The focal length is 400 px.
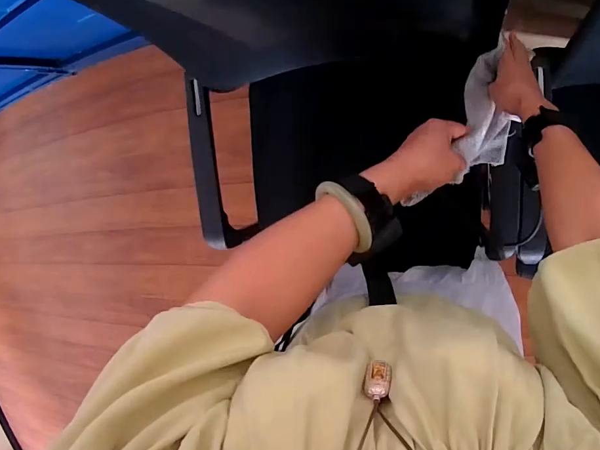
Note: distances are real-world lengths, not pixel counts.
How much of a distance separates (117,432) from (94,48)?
5.524 feet

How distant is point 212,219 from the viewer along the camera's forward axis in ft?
2.406

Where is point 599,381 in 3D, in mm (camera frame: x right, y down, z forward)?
(161, 79, 160)

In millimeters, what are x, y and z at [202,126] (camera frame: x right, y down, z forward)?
(-175, -180, 702)

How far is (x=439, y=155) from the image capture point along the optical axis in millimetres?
387

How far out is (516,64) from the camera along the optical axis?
1.480 feet

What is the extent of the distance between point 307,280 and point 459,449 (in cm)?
20.5

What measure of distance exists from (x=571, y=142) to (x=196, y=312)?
37.8 cm

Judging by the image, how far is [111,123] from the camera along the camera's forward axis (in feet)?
4.744

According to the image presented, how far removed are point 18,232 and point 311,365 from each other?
2.019 meters

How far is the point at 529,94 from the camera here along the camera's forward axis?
406 mm

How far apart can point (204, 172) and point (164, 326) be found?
51.1cm

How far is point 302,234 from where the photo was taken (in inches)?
13.52

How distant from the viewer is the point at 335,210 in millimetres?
353

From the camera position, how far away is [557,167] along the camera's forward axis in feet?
1.091

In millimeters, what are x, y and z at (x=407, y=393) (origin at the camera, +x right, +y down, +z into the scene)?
(60, 93, 206)

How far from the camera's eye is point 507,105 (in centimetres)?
43.9
